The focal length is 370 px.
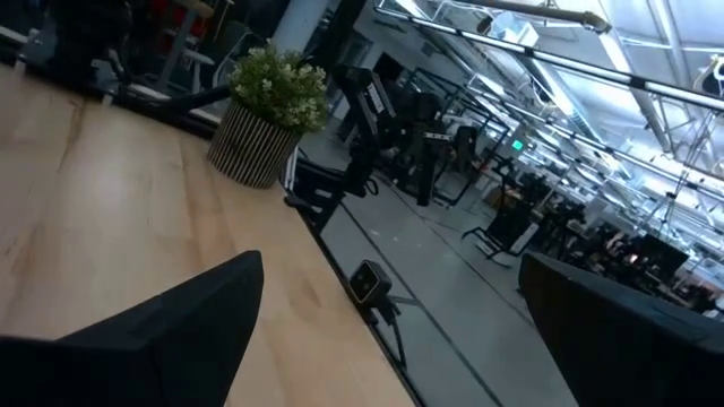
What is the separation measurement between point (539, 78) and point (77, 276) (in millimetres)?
4917

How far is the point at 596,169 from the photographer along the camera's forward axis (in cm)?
423.1

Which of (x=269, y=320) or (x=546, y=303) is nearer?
(x=546, y=303)

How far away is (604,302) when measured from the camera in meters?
0.08

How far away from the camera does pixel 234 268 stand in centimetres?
8.8

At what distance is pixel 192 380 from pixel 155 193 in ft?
1.48

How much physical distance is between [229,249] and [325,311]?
0.14 metres

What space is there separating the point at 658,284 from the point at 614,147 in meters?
1.64

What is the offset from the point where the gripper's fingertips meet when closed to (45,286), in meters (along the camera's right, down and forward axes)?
(-0.246, 0.040, 0.158)

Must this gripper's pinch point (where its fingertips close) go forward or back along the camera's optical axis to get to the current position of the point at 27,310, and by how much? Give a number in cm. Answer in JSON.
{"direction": "forward", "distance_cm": 13.7}

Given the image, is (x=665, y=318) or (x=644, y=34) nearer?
(x=665, y=318)

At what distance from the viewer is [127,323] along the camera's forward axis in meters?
0.06

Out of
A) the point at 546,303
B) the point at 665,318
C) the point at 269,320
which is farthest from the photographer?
the point at 269,320

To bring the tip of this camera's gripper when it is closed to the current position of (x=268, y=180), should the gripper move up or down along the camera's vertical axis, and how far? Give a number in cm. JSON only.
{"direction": "up", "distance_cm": 6.6}

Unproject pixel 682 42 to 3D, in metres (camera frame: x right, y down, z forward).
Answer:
(3.117, -1.611, 3.549)

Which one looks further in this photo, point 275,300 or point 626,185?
point 626,185

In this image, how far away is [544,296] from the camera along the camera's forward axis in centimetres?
9.4

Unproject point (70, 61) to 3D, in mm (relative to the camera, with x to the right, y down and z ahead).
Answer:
(-457, -226, 564)

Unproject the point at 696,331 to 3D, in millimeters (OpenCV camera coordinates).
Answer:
(57, 21, 62)

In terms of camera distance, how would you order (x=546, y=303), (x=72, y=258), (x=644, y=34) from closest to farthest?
1. (x=546, y=303)
2. (x=72, y=258)
3. (x=644, y=34)

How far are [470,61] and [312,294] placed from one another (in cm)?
464.3

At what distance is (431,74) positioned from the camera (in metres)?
4.60

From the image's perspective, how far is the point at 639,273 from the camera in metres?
3.58

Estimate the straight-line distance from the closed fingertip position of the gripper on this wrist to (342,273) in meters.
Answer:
0.45

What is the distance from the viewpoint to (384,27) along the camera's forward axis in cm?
462.3

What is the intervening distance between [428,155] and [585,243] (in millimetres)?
3773

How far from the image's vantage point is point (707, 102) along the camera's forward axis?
323.1 cm
